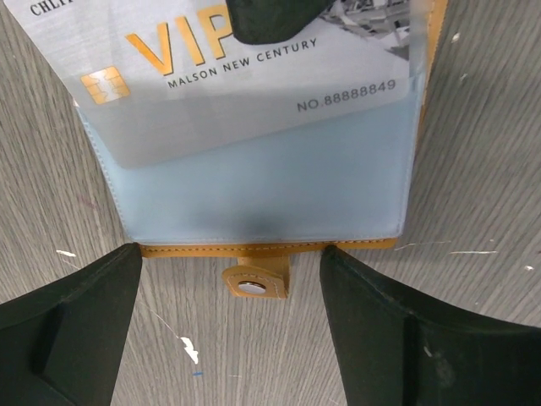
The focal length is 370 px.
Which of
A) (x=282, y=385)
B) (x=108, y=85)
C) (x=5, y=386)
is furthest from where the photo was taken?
(x=282, y=385)

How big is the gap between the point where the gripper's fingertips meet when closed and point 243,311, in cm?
4.5

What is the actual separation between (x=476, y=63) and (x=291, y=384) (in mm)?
194

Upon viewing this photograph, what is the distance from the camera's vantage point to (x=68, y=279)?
0.097 meters

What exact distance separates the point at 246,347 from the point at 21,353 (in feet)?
0.487

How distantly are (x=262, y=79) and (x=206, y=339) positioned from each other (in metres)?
0.151

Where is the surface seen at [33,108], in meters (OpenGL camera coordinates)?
(-0.078, 0.031, -0.113)

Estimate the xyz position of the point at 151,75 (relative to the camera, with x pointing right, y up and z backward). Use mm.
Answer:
(-31, 33, -91)

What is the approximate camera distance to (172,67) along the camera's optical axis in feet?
0.296

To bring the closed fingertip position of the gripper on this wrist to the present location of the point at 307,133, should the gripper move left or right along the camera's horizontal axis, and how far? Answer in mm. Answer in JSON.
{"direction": "right", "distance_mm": 28}

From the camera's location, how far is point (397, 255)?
0.152 meters

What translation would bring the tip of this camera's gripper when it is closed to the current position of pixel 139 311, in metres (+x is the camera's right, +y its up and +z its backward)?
(-0.049, -0.036, -0.033)

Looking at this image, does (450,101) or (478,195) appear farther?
(478,195)

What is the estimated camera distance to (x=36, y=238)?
15.0 cm

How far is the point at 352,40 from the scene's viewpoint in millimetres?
87

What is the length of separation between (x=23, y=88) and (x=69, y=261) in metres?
0.082

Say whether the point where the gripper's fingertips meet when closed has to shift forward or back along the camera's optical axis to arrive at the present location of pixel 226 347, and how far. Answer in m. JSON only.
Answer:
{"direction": "forward", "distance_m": 0.051}

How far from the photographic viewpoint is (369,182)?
0.110 m

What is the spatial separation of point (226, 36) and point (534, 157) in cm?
10.4

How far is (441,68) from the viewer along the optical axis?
0.106 meters

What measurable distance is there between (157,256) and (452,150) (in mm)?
111

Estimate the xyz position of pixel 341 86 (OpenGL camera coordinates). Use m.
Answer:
(0.018, 0.029, -0.094)

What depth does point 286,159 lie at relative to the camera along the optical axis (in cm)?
10.6

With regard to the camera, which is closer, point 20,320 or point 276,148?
point 20,320

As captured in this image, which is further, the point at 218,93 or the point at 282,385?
the point at 282,385

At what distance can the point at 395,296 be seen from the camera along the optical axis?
0.091 metres

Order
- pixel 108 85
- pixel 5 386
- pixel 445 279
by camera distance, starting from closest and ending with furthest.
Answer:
1. pixel 5 386
2. pixel 108 85
3. pixel 445 279
